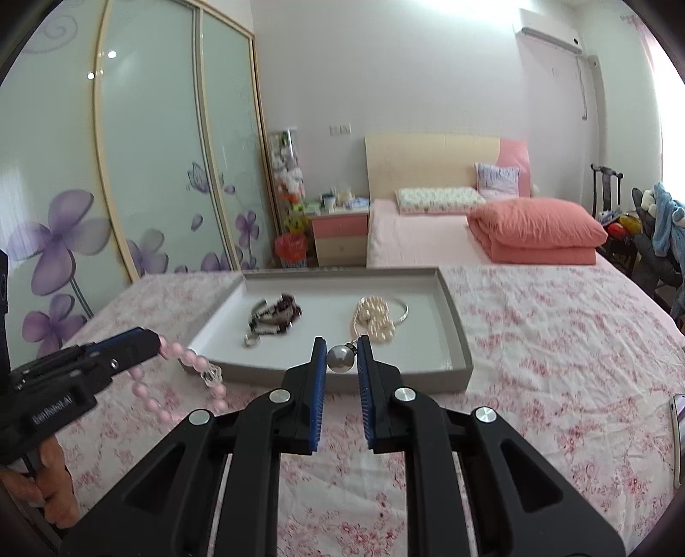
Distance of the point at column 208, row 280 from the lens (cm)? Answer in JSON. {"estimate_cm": 50.8}
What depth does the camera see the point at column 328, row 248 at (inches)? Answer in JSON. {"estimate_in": 83.3}
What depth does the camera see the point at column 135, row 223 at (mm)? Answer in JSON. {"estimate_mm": 877}
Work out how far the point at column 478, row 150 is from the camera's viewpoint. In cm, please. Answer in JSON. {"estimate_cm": 181.6}
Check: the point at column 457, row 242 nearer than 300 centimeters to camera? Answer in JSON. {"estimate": true}
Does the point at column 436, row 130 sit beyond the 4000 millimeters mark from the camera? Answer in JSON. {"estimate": false}
